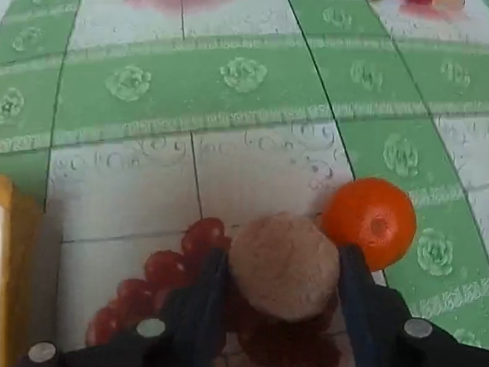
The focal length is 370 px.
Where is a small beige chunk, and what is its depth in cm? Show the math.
Pixel: (282, 261)
Edges: (245, 227), (324, 306)
Size in pixels = √((324 − 245)² + (306 − 227)²) = 112 px
True size ≈ 3.6 cm
Distance = focal length × true size / size in pixels = 370 × 3.6 / 112 = 11.9 cm
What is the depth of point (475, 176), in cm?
17.8
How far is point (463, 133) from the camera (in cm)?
19.2
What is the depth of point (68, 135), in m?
0.152
